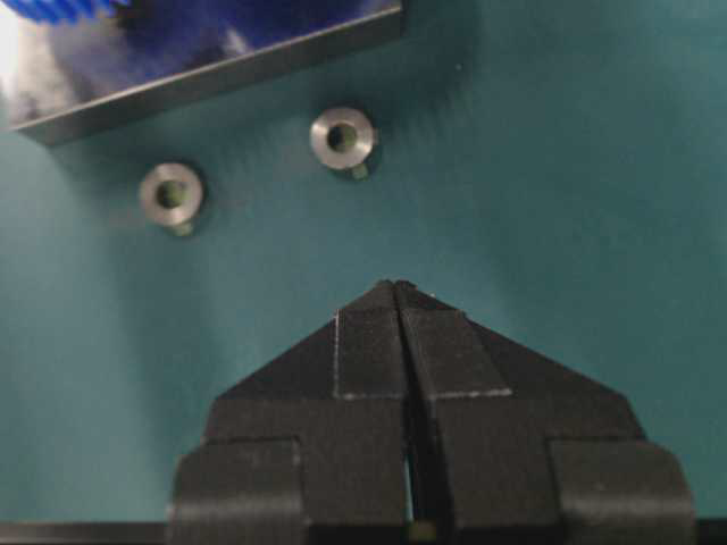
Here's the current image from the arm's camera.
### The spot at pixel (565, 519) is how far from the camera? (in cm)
~7.8 centimeters.

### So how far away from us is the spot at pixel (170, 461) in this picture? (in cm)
~27.6 centimeters.

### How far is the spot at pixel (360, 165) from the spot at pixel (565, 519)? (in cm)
~21.4 centimeters.

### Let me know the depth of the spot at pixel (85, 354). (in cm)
~28.1 centimeters.

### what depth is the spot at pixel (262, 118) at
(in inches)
~11.2 inches.

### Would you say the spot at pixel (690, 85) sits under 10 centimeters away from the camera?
No.

